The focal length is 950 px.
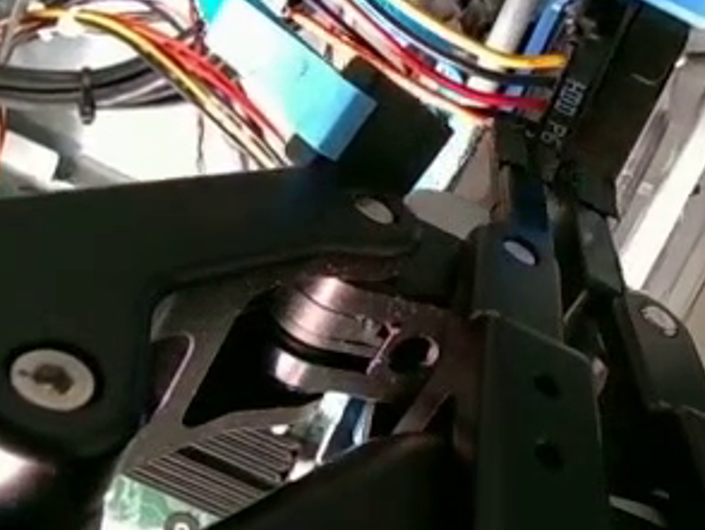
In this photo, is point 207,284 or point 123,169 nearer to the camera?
point 207,284

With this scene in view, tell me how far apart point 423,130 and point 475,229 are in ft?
0.048

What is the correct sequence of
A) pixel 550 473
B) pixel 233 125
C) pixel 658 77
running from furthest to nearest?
1. pixel 233 125
2. pixel 658 77
3. pixel 550 473

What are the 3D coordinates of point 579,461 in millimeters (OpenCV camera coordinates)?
(20, 18, 83)

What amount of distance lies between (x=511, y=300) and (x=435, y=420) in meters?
0.018

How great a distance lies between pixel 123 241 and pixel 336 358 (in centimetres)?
3.4

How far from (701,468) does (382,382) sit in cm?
4.0

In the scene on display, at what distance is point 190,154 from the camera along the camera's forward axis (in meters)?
0.330

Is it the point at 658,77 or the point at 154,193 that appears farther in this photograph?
the point at 658,77

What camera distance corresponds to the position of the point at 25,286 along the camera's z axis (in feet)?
0.263

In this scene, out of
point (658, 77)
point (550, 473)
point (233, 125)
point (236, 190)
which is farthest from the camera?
point (233, 125)

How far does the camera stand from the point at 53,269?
83 mm

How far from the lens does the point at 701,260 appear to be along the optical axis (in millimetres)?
316

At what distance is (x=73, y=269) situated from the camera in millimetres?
84

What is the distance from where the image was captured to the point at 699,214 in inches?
12.36

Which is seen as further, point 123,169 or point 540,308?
point 123,169

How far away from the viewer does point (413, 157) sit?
122mm

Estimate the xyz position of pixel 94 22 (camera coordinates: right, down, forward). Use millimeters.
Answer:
(-68, -65, 264)

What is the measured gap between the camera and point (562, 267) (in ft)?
0.434

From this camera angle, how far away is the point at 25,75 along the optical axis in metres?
0.261

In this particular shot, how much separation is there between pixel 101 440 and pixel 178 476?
0.269 m

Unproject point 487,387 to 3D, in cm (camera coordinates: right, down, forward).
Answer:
(1.3, 1.1, 8.8)

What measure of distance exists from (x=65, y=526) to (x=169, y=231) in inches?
1.21
